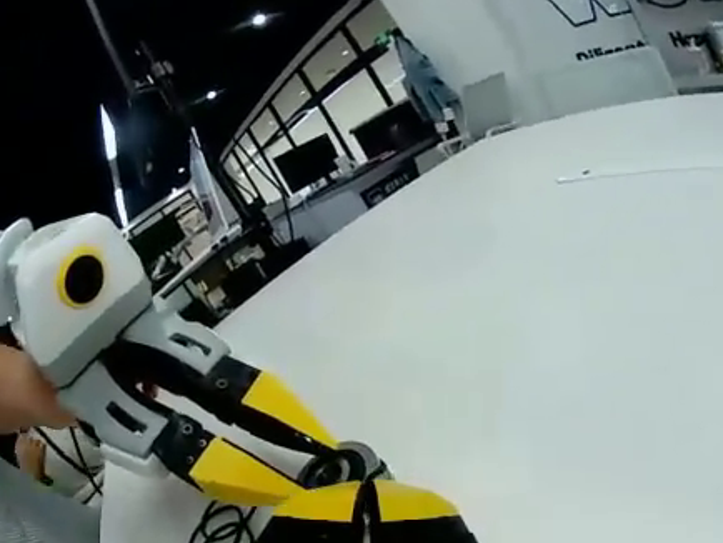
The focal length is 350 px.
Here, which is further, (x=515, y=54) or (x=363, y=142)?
(x=363, y=142)

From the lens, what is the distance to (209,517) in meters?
0.15

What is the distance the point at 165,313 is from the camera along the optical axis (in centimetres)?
17.0

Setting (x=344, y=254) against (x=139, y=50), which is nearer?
(x=344, y=254)

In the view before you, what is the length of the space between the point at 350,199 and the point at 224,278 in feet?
5.00

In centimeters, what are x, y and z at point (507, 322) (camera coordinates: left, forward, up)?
(-8.5, 19.1, -2.8)

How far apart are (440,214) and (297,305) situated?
8.82 inches

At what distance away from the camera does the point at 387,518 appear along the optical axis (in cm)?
7.2

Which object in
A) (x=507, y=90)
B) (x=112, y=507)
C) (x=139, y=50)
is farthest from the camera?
(x=507, y=90)

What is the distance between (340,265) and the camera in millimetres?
484

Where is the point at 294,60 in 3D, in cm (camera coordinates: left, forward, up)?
(74.5, 348.2, 244.1)

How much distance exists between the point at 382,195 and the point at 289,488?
216.1cm

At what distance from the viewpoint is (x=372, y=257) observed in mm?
442

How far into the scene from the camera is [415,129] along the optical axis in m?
2.37

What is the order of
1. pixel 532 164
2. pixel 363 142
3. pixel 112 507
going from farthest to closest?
pixel 363 142 > pixel 532 164 > pixel 112 507

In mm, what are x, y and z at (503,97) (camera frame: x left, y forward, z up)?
(-883, 1904, 1118)

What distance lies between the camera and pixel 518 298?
0.20 metres

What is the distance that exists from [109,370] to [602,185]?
1.380 ft

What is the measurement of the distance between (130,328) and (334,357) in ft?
0.49

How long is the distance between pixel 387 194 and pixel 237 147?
11.717 ft

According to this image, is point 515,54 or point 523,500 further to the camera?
point 515,54

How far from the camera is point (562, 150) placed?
0.47 metres

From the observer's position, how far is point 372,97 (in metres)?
3.34
